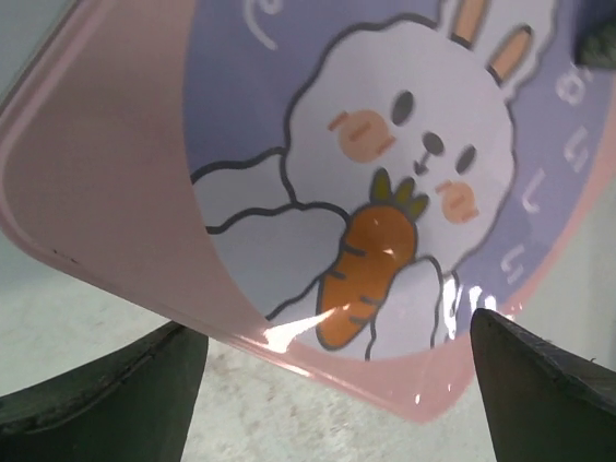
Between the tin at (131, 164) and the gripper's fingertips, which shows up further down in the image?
The gripper's fingertips.

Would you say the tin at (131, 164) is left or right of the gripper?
Left.

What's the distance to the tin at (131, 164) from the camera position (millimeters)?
100mm.

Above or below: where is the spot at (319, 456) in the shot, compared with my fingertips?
Below.

